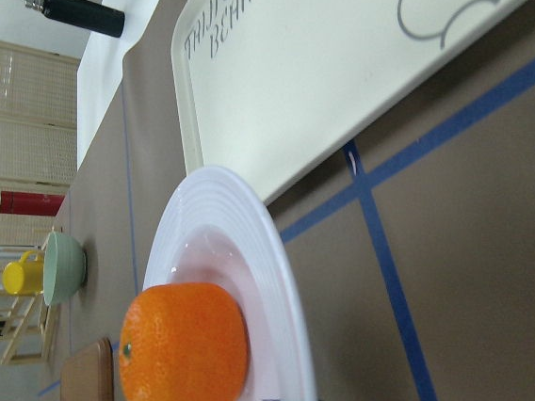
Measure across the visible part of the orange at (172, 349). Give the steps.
Physical size ≈ 5.7 cm
Edge pixels: (120, 349), (248, 349)
Size in the image = 248 - 120 = 128 px
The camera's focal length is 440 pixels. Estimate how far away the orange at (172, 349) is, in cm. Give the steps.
Depth = focal length * physical size / size in the image = 440 * 5.7 / 128 = 19.6 cm
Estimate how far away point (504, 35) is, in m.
0.200
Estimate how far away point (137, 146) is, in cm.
64.0
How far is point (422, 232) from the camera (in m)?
0.230
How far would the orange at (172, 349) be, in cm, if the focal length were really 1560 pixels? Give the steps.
Depth = focal length * physical size / size in the image = 1560 * 5.7 / 128 = 69.5 cm
